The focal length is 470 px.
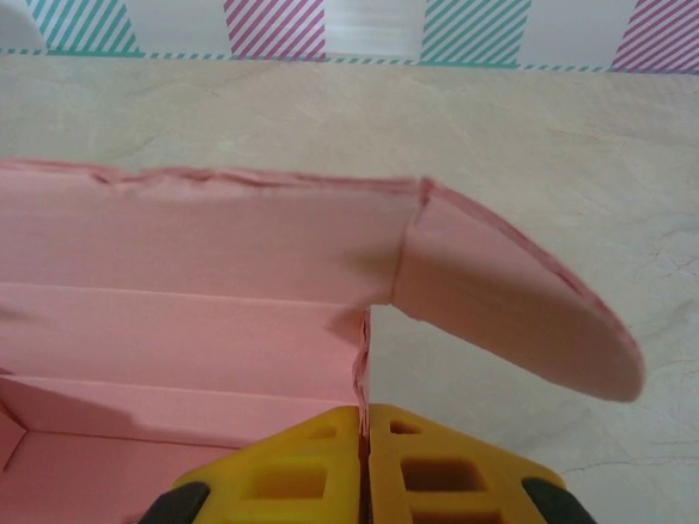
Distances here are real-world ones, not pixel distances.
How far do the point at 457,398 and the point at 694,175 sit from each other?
0.796 ft

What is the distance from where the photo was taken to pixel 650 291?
248 mm

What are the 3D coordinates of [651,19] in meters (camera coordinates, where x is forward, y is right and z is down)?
(0.388, 0.256, -0.205)

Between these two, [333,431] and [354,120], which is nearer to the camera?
[333,431]

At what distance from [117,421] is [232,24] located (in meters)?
0.35

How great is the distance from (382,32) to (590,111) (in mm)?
186

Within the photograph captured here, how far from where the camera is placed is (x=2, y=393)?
0.556 feet

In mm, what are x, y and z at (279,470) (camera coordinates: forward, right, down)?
(72, -11, 32)

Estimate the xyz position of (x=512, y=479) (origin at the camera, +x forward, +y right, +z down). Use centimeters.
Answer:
(6.3, 2.2, 2.9)

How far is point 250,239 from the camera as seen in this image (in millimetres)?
83

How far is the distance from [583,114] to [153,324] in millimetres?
357

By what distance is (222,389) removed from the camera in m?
0.15

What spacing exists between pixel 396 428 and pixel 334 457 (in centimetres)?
1.5

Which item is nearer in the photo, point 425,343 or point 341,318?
point 341,318

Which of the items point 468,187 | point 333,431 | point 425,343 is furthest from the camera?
point 468,187

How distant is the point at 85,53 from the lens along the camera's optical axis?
0.43m

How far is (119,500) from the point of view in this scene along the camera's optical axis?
18.2 centimetres

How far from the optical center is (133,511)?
180 mm

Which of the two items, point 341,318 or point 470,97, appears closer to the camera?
point 341,318

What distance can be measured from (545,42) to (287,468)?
44.3cm

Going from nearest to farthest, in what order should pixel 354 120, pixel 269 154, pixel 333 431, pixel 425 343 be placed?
pixel 333 431 < pixel 425 343 < pixel 269 154 < pixel 354 120

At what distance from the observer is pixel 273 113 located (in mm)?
355

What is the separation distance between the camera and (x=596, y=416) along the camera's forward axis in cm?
20.4
